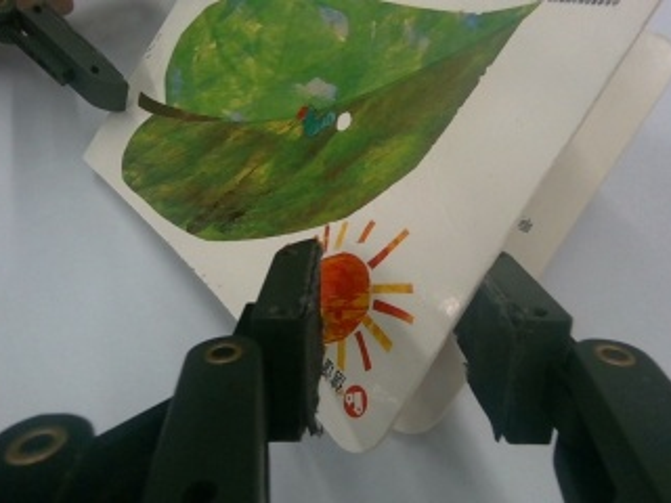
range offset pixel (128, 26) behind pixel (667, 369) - 14.5cm.
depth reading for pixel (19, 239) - 19.9cm.
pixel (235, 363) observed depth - 6.8cm.
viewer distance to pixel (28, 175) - 21.9cm.
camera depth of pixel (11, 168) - 22.4cm.
